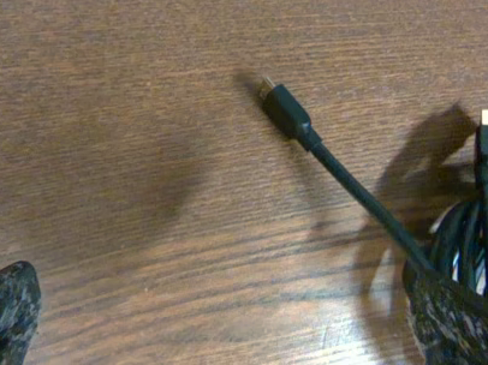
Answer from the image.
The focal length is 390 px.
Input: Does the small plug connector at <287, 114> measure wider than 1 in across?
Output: Nope.
